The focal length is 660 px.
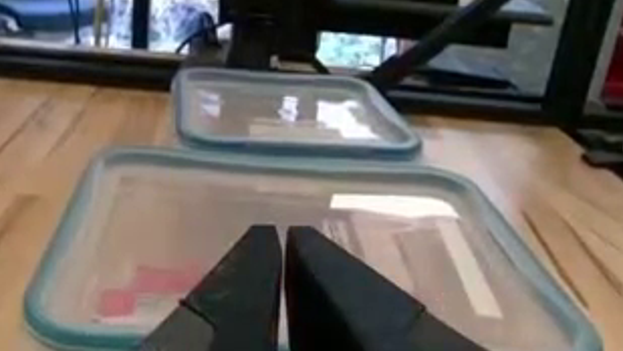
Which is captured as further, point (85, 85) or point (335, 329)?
point (85, 85)

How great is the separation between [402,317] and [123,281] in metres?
0.338

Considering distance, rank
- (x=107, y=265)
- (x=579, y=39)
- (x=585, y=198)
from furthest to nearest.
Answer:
(x=579, y=39), (x=585, y=198), (x=107, y=265)

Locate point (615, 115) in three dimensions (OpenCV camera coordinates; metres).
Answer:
(0.336, -0.068, 0.777)

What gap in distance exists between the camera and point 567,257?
0.491m

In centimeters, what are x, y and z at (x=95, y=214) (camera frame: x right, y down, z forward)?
(-15.3, 2.8, 44.9)

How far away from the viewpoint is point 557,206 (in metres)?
0.562

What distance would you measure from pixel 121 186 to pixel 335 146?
18.6 centimetres

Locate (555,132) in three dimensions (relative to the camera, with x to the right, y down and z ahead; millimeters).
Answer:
(257, -47, 735)

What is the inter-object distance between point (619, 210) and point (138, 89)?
48.3 cm

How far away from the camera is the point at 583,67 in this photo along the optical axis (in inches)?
30.74

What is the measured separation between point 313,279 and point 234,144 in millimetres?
474

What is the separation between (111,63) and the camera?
0.753m

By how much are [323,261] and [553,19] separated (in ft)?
3.247

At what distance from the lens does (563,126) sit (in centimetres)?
78.7

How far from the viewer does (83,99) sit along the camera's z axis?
0.666m

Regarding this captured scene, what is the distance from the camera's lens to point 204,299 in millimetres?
78

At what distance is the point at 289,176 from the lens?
0.539 metres

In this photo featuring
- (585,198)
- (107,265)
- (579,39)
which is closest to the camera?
(107,265)

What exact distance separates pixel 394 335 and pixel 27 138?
22.14 inches

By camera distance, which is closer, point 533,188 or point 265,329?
point 265,329

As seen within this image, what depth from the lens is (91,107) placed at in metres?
0.650

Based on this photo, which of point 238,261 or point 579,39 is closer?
point 238,261
